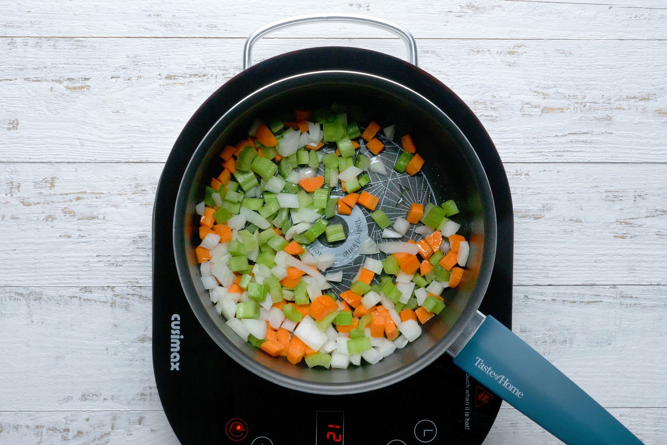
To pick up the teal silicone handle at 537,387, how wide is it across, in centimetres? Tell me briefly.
3.3 cm, roughly.
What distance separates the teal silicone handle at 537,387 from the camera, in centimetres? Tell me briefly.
That's 29.7 cm.
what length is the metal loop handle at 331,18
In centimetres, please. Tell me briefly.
Roughly 11.1 cm.
